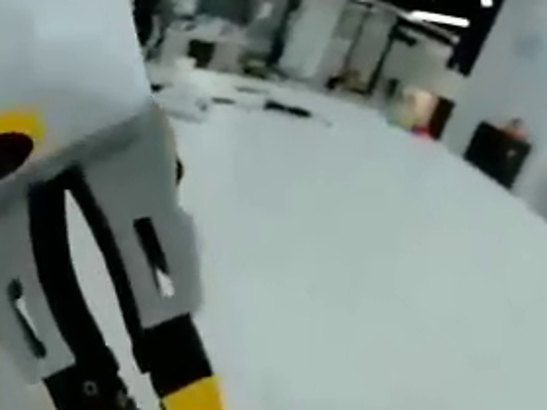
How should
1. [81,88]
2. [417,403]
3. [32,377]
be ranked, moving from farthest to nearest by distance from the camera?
[417,403] > [32,377] > [81,88]

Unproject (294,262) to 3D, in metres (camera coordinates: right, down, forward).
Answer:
(0.022, 0.063, 0.446)

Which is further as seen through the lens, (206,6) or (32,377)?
(206,6)

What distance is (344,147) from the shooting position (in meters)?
0.96

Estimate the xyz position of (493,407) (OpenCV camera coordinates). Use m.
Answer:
(0.198, 0.179, 0.303)

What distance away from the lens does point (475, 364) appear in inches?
13.99

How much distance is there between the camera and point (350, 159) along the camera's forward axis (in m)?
0.89

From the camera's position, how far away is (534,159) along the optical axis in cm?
216.6

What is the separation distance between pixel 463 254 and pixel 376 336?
32.0 centimetres

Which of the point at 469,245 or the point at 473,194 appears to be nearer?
the point at 469,245

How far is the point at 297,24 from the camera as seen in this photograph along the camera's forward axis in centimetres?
493.7

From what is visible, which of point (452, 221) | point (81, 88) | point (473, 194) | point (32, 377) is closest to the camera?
point (81, 88)

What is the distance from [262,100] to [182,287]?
1144 mm

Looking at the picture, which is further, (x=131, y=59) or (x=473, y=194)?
(x=473, y=194)

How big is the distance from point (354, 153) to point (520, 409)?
70.9 centimetres

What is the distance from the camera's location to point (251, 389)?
273 mm

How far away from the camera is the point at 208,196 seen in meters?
0.54

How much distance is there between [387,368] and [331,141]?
0.72 meters

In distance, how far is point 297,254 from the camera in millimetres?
461

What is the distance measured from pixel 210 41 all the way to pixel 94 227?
16.221 ft

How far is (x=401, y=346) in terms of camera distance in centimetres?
35.6

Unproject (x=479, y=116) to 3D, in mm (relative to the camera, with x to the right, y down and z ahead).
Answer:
(1393, -699, 2631)

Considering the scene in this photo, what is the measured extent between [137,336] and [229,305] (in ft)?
0.77
